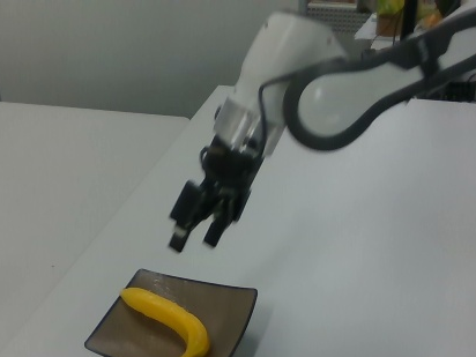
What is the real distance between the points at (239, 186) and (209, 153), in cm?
6.0
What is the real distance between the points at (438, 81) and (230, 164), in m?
0.275
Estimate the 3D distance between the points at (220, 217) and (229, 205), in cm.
5.4
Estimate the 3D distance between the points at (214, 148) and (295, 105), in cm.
16.3
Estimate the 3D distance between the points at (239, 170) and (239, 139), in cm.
4.4
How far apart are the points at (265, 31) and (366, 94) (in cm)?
17.2
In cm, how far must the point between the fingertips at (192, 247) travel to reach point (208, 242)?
4.3
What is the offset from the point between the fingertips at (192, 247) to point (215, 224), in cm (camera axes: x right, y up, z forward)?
3.4, 3.5, 2.4
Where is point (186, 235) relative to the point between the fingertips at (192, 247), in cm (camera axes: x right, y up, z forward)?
-0.9, 1.5, -5.7
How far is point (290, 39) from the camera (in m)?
0.851
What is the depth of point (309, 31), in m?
0.849
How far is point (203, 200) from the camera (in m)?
0.948
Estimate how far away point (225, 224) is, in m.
1.028
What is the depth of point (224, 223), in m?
1.028
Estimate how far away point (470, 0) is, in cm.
77.7
